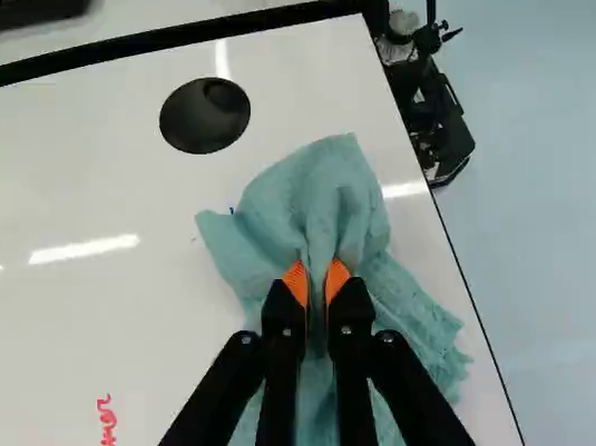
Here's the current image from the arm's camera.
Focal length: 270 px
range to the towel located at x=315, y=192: 16.0 centimeters.
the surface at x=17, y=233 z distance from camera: 24.6 centimeters.
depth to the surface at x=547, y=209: 97.1 centimeters.
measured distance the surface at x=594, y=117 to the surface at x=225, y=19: 161.1 centimeters.
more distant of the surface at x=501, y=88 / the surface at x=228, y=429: The surface at x=501, y=88.
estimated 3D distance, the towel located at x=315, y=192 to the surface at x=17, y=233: 27.6 centimeters.
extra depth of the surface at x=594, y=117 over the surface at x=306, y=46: 78.3 centimeters.
